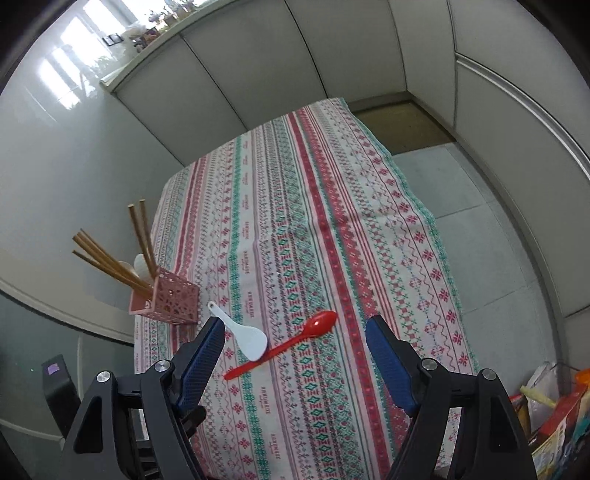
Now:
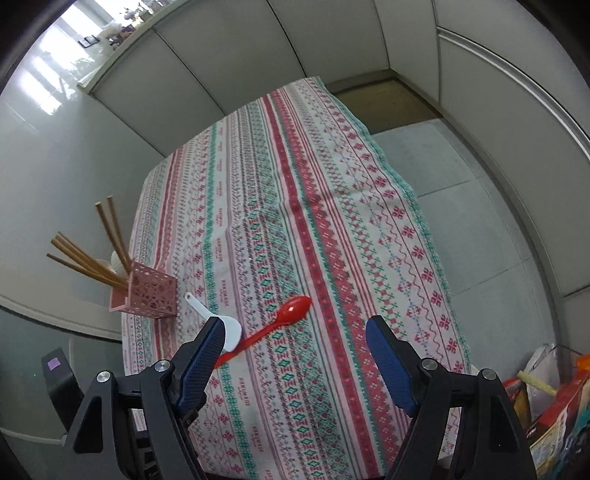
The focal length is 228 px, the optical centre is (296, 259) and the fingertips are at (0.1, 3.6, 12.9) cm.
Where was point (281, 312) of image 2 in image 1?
[307, 325]
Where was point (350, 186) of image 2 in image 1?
[376, 210]
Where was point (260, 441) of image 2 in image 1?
[278, 448]
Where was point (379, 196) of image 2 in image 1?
[403, 221]
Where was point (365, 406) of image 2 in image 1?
[383, 414]
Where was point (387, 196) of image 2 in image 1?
[410, 222]
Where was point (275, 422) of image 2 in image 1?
[295, 430]
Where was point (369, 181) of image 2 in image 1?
[393, 206]
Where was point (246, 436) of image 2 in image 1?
[263, 443]
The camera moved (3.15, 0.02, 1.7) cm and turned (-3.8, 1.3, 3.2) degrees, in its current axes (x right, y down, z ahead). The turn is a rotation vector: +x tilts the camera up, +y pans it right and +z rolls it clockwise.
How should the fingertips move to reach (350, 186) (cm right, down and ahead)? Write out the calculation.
In image 1: (376, 210)
Lens distortion: too large to triangulate
Depth ≈ 29.5 cm
Right of the camera ≈ 7.4 cm
Down from the camera ≈ -10.0 cm
From the fingertips = (right, down, depth) − fingertips = (7.4, -10.0, 29.5) − (0.1, 3.6, 12.9) = (7.3, -13.6, 16.6) cm
Between the fingers? no
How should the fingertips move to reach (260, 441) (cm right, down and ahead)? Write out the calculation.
In image 1: (278, 448)
Lens distortion: too large to triangulate
Depth ≈ 22.9 cm
Right of the camera ≈ -4.8 cm
Down from the camera ≈ 24.2 cm
From the fingertips = (right, down, depth) − fingertips = (-4.8, 24.2, 22.9) − (0.1, 3.6, 12.9) = (-4.9, 20.6, 10.0) cm
Between the fingers? no
